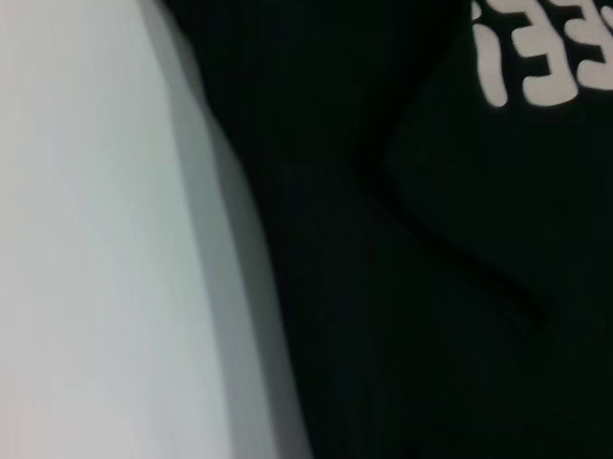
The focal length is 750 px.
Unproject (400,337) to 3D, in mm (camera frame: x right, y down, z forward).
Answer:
(28, 32, 224)

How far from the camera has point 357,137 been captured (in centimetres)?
24.4

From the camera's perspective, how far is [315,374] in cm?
20.6

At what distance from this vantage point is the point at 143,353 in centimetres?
18.9

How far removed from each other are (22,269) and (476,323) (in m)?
0.138

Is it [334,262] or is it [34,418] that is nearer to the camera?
[34,418]

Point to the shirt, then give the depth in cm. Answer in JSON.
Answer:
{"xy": [313, 198], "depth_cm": 22.4}

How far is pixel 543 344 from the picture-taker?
25.5 centimetres

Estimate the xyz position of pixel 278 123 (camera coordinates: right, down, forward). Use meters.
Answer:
(-0.009, -0.032, 0.226)

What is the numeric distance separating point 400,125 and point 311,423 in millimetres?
105

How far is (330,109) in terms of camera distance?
0.792 ft

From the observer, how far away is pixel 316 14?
25.5 centimetres

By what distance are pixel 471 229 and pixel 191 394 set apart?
0.114m

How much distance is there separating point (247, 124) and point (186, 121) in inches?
0.70

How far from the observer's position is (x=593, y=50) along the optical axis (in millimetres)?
340

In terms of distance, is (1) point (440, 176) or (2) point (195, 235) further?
(1) point (440, 176)

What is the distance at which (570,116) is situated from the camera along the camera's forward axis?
31.4cm
